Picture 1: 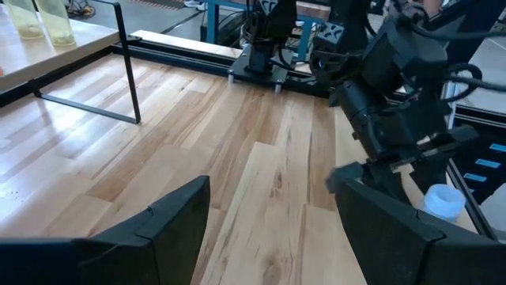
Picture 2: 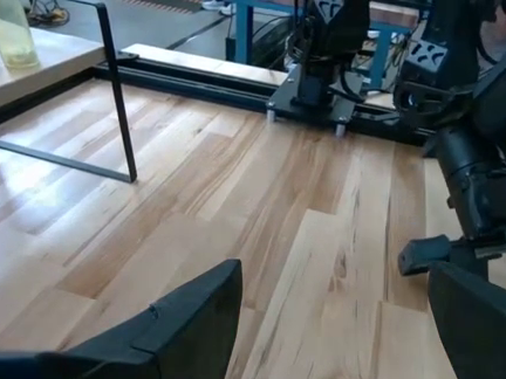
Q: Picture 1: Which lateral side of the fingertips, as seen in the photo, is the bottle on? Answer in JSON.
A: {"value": "left"}
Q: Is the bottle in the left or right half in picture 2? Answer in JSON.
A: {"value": "left"}
